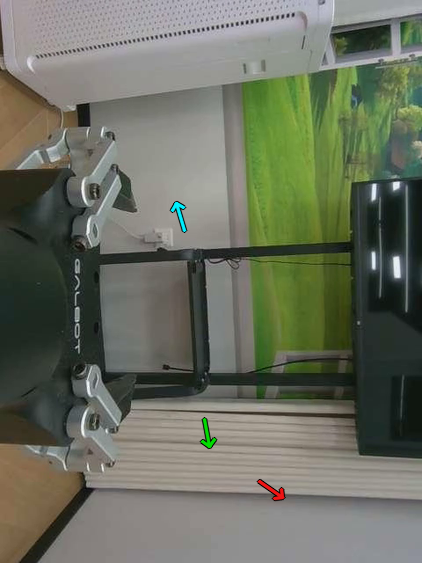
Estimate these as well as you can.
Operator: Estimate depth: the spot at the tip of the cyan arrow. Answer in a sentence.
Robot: The camera is 153cm from the spot at the tip of the cyan arrow.
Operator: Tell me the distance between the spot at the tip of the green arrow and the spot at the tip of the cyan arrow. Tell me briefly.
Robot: Roughly 103cm in a straight line.
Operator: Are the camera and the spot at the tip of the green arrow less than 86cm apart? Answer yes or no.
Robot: No.
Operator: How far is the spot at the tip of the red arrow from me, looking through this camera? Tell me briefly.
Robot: 138cm or so.
